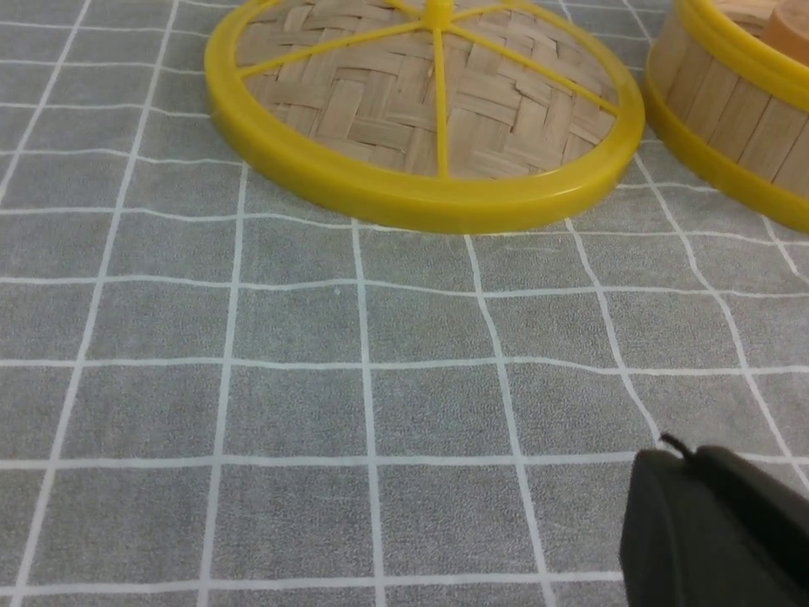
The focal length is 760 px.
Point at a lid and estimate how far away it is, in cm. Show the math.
Location: (424, 102)
Endpoints: (212, 116), (644, 116)
Size in the image = 644 − 212 = 432 px
True size ≈ 21.2 cm
Depth = focal length × true size / size in the image = 760 × 21.2 / 432 = 37.3 cm
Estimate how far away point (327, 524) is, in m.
0.225
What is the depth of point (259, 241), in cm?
30.9
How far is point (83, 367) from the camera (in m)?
0.256
